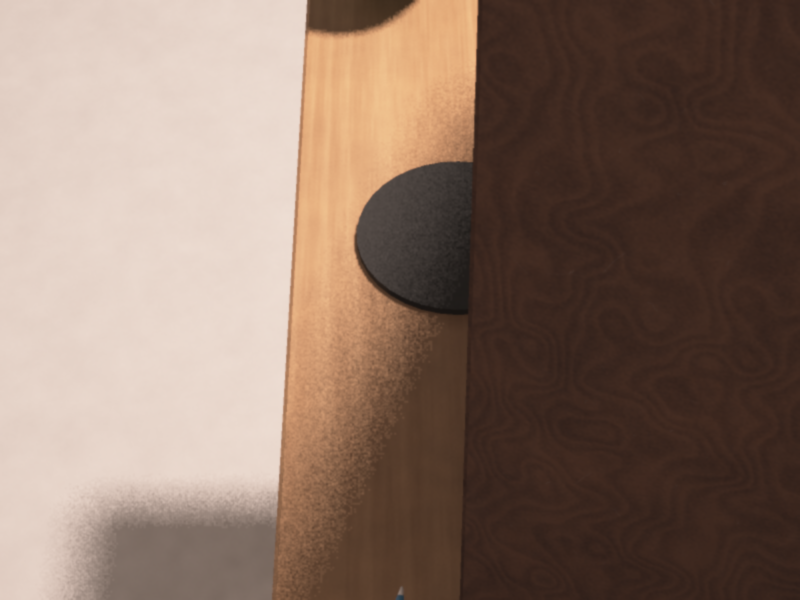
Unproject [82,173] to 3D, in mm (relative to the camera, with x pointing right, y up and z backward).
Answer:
(-368, 147, -1685)

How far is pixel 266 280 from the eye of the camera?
1573 millimetres

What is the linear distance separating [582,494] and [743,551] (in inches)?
2.16

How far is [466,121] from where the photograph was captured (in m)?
0.782

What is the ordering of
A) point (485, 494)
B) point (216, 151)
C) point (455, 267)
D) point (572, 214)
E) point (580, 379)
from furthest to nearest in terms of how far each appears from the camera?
point (216, 151)
point (455, 267)
point (485, 494)
point (580, 379)
point (572, 214)

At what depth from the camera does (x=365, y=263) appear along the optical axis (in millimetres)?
711

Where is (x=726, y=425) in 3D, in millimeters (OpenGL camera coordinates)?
(96, -37, -430)

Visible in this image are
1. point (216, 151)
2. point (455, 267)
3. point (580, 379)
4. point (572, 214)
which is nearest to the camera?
point (572, 214)

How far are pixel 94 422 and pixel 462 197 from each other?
809 mm

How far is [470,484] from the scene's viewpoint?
1.653 feet

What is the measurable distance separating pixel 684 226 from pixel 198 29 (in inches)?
60.87

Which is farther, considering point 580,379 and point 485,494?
point 485,494

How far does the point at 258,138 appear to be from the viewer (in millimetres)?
1719

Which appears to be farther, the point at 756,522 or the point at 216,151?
the point at 216,151

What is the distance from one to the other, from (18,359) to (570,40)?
4.093 ft

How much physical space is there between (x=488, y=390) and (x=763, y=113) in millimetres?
151

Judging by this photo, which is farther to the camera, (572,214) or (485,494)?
(485,494)

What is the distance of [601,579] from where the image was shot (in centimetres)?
51.8

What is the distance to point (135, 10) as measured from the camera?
1879mm

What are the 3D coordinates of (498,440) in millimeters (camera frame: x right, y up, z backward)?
(32, -46, -478)

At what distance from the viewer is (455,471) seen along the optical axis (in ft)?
2.088

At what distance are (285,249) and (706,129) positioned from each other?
49.92 inches

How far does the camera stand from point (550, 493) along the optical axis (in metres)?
0.490
